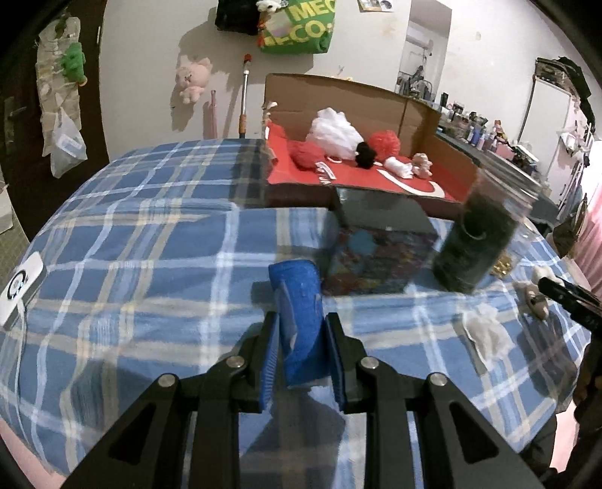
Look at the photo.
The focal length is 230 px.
Query: I need to know which of the spot at (x=321, y=137) and the spot at (x=209, y=196) is farther from the camera.
Result: spot at (x=321, y=137)
Query: What's the distance to the spot at (x=114, y=272) from the camera position? Report lengths in centimeters.
Result: 14.7
Query: What depth would a depth sensor at the camera report for the spot at (x=164, y=158)? Report lengths in centimeters.
Result: 32.3
Query: Estimate the distance between the camera and the spot at (x=327, y=425). Report lengths in centimeters.
Result: 10.1
Query: What distance is the spot at (x=417, y=293) from the camera at? Report lengths in centimeters.
Result: 16.7
Query: What's the distance between the spot at (x=334, y=84) and the spot at (x=417, y=293)? Report lengths in centimeters.
Result: 38.9
Query: Estimate the camera's range to the spot at (x=334, y=84). Report lengths in centimeters.
Result: 33.1
